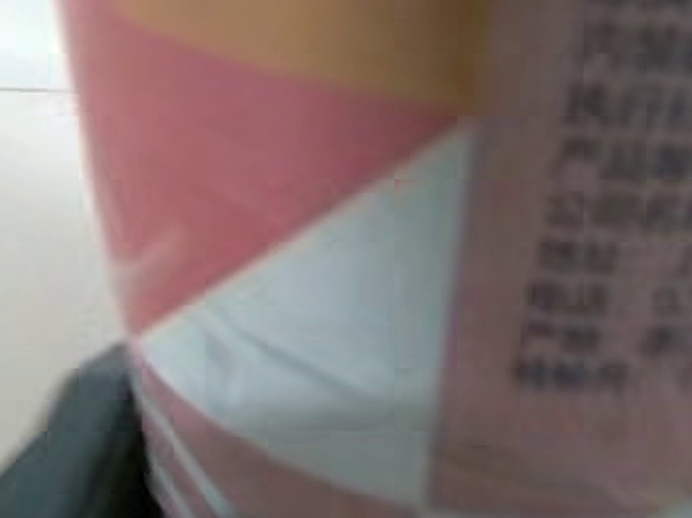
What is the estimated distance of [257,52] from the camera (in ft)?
0.15

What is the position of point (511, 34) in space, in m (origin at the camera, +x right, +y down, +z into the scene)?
(0.009, -0.012, 0.041)

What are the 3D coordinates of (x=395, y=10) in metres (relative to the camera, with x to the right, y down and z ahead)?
(0.003, -0.013, 0.041)

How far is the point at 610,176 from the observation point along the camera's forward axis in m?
0.04

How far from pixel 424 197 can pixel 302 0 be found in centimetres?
1.3

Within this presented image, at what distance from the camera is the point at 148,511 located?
7.0 cm

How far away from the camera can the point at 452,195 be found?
0.150 ft

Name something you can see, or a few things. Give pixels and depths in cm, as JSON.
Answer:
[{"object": "tube", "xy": [495, 253], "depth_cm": 4.7}]

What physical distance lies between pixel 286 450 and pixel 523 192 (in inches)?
0.95

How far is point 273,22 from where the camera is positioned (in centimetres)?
4.4

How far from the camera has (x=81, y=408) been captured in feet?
0.23

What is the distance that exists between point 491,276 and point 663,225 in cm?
1.1

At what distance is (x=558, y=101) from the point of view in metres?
0.04

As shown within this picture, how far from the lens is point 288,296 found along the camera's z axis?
0.170ft
